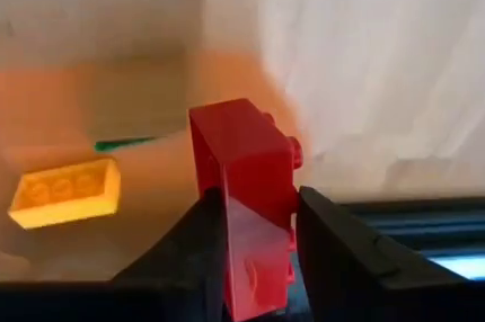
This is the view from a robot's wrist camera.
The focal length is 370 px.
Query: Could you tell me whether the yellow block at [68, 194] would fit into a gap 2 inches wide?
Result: Yes.
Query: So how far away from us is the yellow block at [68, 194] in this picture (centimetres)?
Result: 22.6 centimetres.
